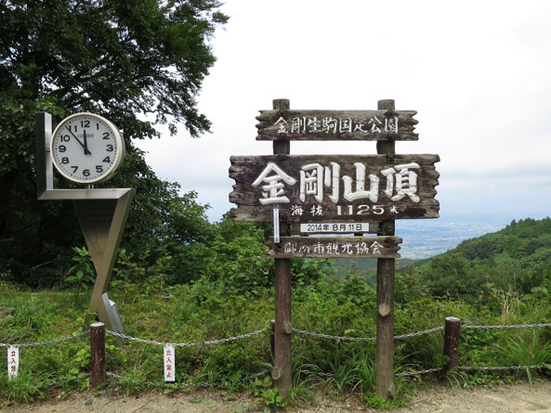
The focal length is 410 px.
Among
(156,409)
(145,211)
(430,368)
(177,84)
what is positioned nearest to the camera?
(156,409)

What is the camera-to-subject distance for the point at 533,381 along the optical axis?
481 centimetres

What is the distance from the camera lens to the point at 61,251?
12.6 meters

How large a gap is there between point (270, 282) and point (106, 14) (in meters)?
10.5

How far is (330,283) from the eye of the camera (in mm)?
7401

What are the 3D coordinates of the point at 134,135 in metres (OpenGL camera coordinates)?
(-4.48, 2.23, -12.79)

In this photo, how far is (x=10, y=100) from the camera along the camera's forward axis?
9.12 meters

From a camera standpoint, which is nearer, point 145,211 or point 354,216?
point 354,216

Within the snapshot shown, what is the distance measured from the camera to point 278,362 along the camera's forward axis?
4223mm

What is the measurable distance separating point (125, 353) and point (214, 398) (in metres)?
1.35

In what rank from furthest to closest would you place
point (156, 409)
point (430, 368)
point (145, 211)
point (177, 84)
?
1. point (177, 84)
2. point (145, 211)
3. point (430, 368)
4. point (156, 409)

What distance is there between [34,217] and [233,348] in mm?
11364

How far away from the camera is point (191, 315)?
5.88 meters

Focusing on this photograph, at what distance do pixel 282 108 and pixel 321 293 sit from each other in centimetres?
360

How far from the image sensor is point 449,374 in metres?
4.71

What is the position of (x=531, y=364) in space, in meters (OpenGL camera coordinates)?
(3.03, -1.87, -4.90)

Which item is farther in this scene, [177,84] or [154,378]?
[177,84]

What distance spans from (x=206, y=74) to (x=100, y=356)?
41.7ft

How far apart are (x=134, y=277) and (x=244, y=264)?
7.70ft

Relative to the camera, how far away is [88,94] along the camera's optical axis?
12770 mm

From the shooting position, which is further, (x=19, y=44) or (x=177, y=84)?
(x=177, y=84)

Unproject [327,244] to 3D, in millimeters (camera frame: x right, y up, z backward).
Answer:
(534, -395, -4212)

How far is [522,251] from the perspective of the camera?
23804mm
